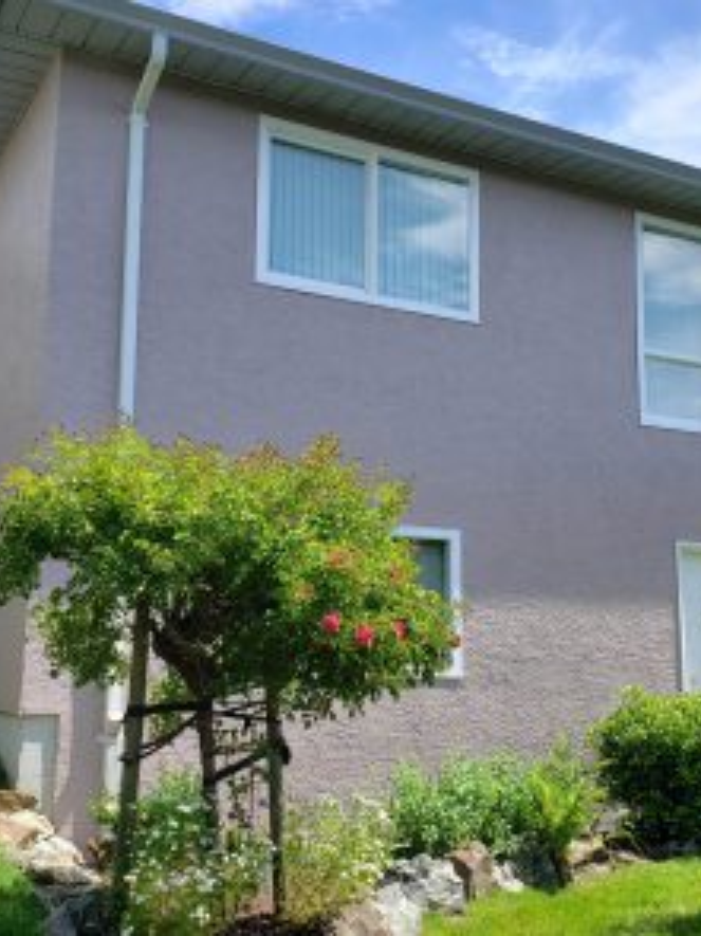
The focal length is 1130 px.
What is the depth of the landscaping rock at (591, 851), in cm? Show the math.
Edges: (568, 861), (610, 850)
Real size ≈ 34.0 cm
Apparent size = √((610 - 568)² + (861 - 850)²) = 43 px
Distance = focal length × real size / apparent size = 1130 × 34.0 / 43 = 893.5 cm
